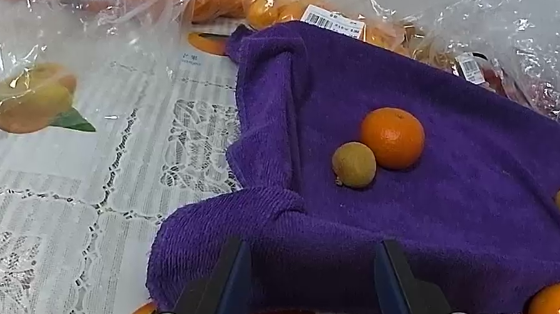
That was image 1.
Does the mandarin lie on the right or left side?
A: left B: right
B: right
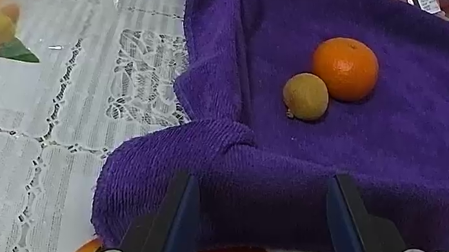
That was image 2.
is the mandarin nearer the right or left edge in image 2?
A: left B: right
B: right
